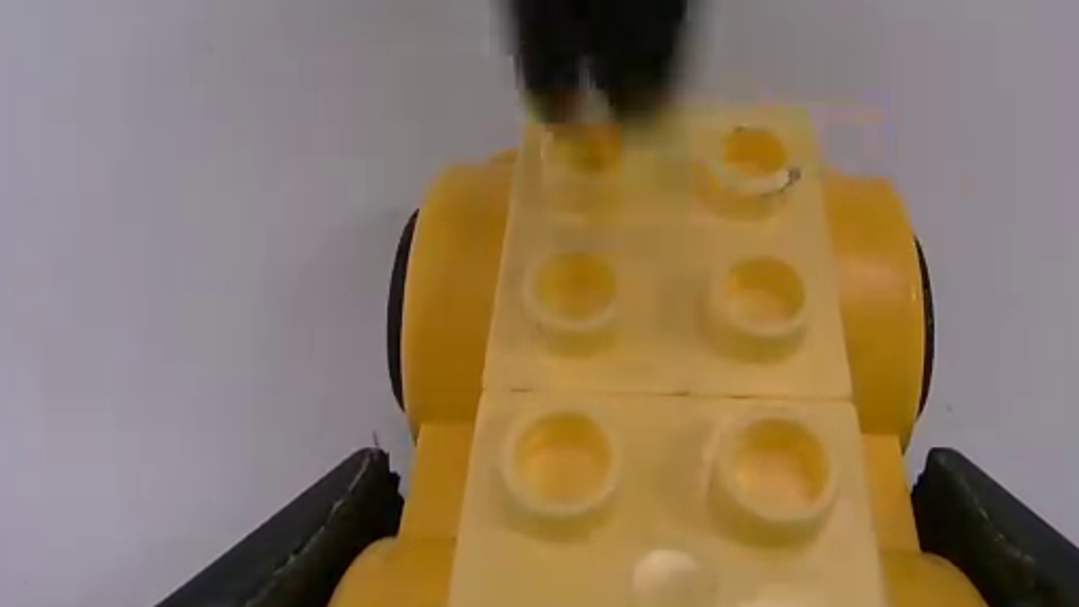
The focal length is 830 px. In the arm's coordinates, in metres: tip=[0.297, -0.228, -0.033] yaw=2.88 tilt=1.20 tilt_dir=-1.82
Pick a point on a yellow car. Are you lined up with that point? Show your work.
Yellow car: pixel (669, 416)
Where the gripper would land if lowered vertically: (644, 501)
Gap right in the picture ~ 0.003 m
Gap up in the picture ~ -0.007 m (measured parallel to the ground, though from here the point appears above the landing spot)
Picture right, in the arm's axes = (cos(yaw), sin(yaw)) = (cos(2.88), sin(2.88)) = (-0.966, 0.259)
Picture up, in the arm's axes = (-sin(yaw), cos(yaw)) = (-0.259, -0.966)
Move = gap right * picture right + gap up * picture up = 0.003 * (-0.966, 0.259) + (-0.007) * (-0.259, -0.966) = (-0.001, 0.008) m
Goal = tip + move = (0.297, -0.228) + (-0.001, 0.008) = (0.296, -0.220) m
Distance to move = sqrt((-0.001)**2 + 0.008**2) = 0.008 m
Lined up (within 0.02 m)? 0.008 < 0.02, so yes
